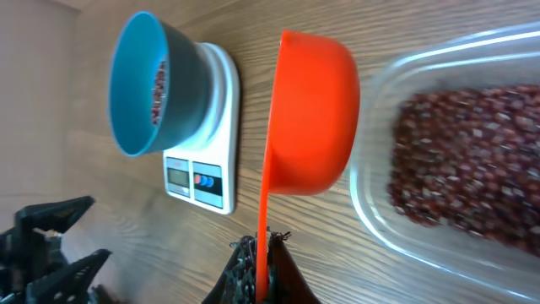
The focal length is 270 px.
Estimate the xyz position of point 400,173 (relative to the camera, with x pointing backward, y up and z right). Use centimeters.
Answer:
(-18.4, -1.5, 9.0)

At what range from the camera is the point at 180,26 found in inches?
17.79

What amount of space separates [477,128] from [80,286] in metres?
0.44

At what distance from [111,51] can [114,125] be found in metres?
0.40

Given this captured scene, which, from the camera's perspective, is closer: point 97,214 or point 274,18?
point 274,18

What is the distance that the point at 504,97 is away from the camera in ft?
0.53

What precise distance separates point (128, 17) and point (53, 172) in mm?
640

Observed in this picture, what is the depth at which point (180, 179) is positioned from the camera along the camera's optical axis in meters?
0.40

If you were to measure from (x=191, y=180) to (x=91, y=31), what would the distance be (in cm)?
67.7

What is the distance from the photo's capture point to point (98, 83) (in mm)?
724

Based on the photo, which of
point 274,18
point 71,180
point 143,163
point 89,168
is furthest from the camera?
point 71,180

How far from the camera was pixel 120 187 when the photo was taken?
602 mm

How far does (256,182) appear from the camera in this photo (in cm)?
32.5

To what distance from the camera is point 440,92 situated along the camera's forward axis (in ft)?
0.58

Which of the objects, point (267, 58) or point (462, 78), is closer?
point (462, 78)

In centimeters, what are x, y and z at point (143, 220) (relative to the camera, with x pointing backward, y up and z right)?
(-52.1, -13.4, -23.9)

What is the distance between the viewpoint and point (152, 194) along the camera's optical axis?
1.643 ft
